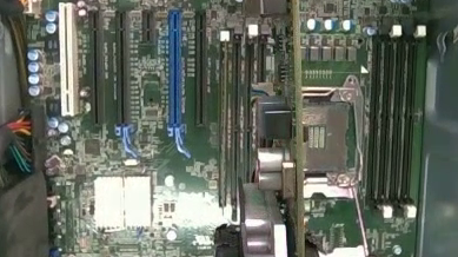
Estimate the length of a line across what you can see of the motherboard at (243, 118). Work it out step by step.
Actual size: about 30.3 cm
Opposite edges: (48, 132), (421, 106)
Apparent size = sqrt((421 - 48)^2 + (132 - 106)^2) = 374 px
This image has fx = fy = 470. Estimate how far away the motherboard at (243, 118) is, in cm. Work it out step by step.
Depth = focal length * actual size / apparent size = 470 * 30.3 / 374 = 38.1 cm
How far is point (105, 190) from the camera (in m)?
0.370
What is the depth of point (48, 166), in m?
0.365
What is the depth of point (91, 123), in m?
0.369
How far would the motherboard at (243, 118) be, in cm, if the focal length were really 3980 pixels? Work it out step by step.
Depth = focal length * actual size / apparent size = 3980 * 30.3 / 374 = 322.4 cm
